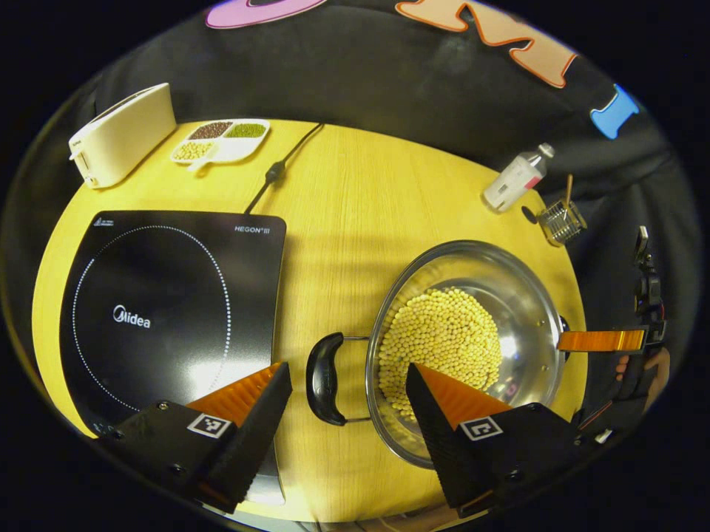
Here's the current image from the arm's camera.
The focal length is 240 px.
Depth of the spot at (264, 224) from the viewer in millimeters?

Depth: 211mm.

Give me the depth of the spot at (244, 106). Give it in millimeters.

About 327mm.

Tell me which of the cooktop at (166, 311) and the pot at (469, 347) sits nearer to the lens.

Looks like the cooktop.

